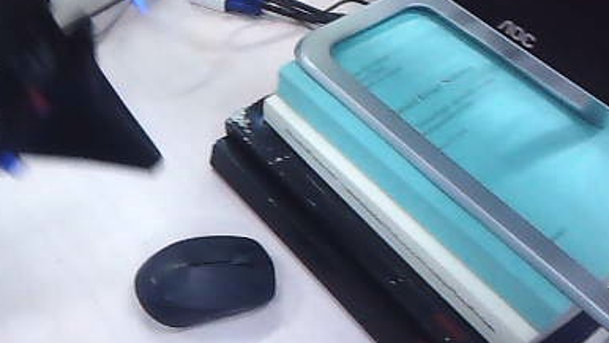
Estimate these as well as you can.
Prompt: how long is the black mouse @ (201, 278) actually, not in the image
Measure in centimetres. Roughly is fine.
Response: 9 cm

Prompt: Tell me how wide the black mouse @ (201, 278) is. Measure in centimetres. Roughly is fine.
Response: 6 cm

